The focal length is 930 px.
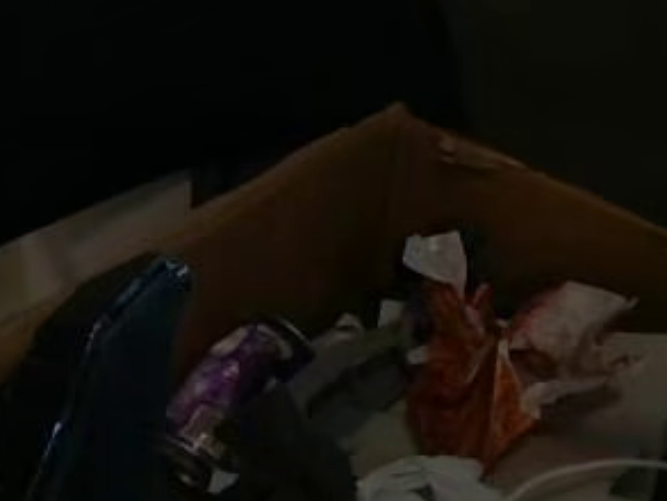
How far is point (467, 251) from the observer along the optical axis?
0.603 metres

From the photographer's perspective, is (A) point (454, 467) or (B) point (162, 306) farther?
(A) point (454, 467)

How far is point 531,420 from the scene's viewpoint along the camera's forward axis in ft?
1.478

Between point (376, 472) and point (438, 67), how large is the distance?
1.089 feet

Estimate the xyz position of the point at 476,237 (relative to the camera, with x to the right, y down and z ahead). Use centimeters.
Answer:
(9.7, -1.0, 61.9)

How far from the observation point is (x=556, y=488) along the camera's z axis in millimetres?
439

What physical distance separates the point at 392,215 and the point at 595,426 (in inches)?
8.99

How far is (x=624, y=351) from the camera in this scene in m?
0.519

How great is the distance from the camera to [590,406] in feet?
1.603

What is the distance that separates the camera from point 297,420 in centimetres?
37.3

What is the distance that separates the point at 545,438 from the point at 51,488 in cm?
42.4

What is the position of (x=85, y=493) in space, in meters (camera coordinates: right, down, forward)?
(-0.021, 0.020, 0.081)

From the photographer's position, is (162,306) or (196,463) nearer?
(162,306)

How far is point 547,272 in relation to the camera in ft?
1.980

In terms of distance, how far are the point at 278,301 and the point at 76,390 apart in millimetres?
502

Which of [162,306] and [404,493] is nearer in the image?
[162,306]

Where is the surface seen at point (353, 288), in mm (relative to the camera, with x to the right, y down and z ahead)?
(16, 24, 649)

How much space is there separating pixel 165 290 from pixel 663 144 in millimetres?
742

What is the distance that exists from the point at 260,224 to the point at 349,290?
0.129 metres

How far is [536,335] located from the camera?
503 mm

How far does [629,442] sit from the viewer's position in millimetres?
467
